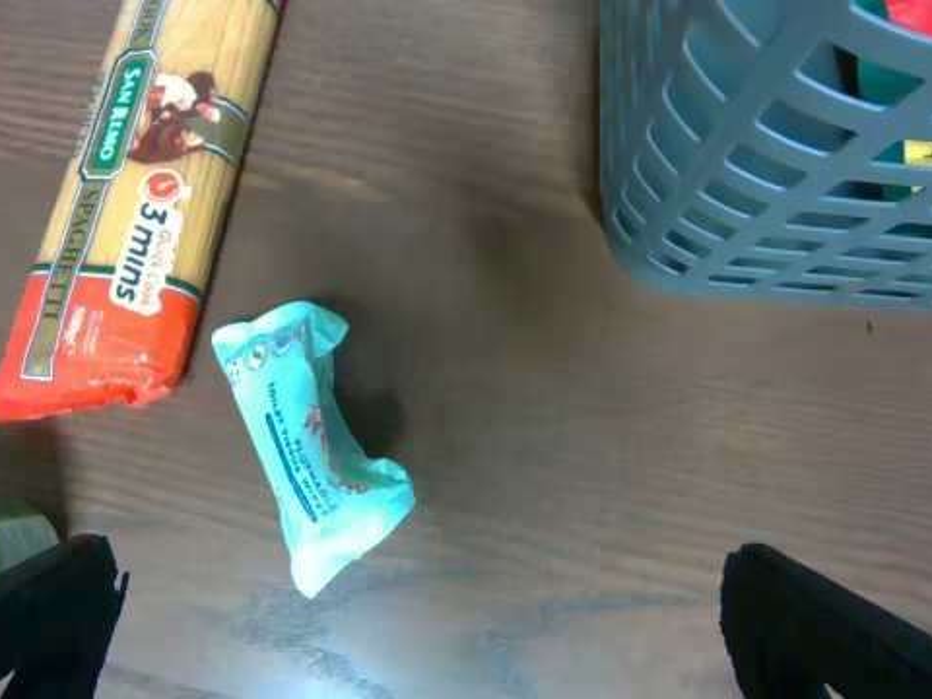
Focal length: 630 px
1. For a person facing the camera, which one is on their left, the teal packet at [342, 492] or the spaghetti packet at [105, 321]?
the teal packet
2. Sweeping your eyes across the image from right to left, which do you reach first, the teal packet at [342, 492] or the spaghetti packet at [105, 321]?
the teal packet
